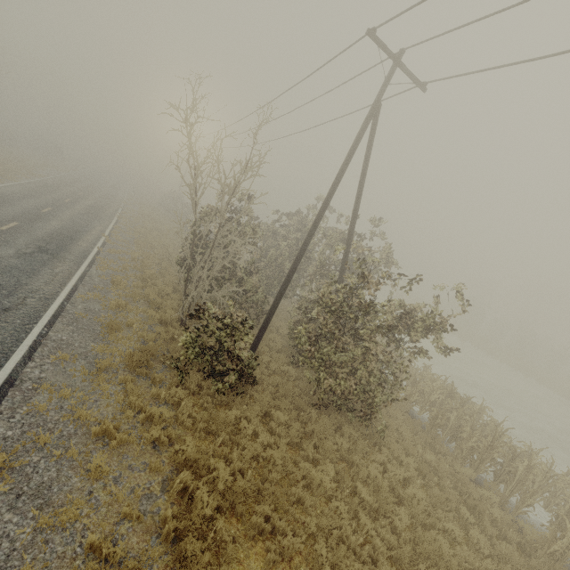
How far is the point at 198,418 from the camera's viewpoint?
24.9 feet

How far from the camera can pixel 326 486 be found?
7.39 meters

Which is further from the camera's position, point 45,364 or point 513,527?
point 513,527

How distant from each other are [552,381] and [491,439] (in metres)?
32.4

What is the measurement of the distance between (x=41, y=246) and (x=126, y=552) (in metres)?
14.1

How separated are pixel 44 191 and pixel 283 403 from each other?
27.1 m

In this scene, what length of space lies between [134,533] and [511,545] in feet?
31.9

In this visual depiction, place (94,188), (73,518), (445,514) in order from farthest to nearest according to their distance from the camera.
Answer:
(94,188)
(445,514)
(73,518)

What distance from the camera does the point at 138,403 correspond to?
704cm

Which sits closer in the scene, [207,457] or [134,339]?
[207,457]

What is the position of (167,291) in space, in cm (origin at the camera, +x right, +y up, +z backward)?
(-575, -33, -1398)

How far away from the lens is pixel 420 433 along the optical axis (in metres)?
11.3

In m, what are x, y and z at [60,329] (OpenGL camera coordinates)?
(-6.89, -1.35, -8.73)

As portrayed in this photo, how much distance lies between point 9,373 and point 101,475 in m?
3.37

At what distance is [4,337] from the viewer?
24.0 ft

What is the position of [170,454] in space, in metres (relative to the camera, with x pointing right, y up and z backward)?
(-2.56, -3.80, -6.38)

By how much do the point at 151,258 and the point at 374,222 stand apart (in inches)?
532

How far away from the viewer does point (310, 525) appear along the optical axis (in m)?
5.82

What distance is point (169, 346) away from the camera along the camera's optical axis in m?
9.89

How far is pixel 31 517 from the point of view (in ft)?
14.4

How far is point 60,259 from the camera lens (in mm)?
12820

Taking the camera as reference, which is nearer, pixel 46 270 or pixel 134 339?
pixel 134 339

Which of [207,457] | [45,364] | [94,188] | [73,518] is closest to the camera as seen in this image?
[73,518]
